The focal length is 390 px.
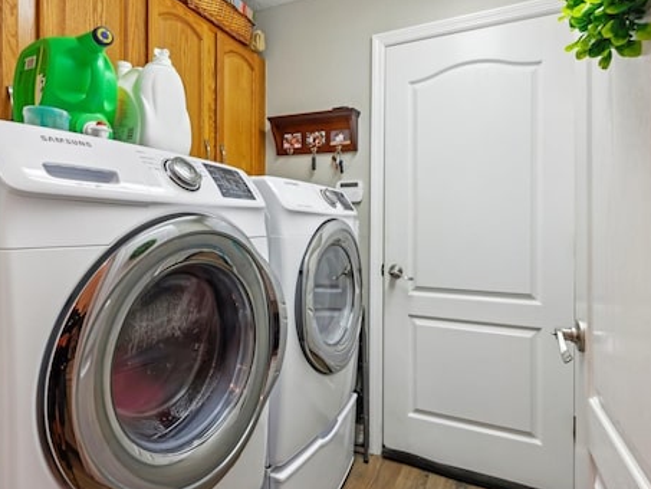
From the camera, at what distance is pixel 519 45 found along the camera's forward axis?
1660 millimetres

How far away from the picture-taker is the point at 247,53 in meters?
2.07

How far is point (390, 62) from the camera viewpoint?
1.92 metres

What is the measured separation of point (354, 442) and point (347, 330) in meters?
0.69

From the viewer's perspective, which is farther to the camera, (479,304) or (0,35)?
(479,304)

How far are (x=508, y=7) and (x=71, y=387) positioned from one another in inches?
80.0

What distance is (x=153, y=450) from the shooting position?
786 mm

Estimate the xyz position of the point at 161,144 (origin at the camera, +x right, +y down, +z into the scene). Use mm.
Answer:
(-472, -290, 1114)

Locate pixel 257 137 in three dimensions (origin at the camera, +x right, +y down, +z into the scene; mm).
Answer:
(-378, -604, 2162)

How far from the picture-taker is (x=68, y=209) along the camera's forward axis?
0.65 m

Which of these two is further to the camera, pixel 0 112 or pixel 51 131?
pixel 0 112

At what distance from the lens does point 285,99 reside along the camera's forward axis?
2.17m

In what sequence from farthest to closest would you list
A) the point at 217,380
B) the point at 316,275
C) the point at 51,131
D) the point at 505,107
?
1. the point at 505,107
2. the point at 316,275
3. the point at 217,380
4. the point at 51,131

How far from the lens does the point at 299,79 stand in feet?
6.98

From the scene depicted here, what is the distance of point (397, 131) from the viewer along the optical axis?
75.2 inches

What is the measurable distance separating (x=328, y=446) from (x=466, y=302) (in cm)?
86

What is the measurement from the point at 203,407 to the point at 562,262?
1.48 metres

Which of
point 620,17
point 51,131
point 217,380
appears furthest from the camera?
point 217,380

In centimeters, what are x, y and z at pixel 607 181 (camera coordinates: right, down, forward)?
(50, -11, 68)

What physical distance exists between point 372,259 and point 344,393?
66 centimetres

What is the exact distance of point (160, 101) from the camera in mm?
1115

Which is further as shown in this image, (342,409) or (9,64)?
(342,409)

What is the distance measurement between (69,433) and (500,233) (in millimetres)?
1647
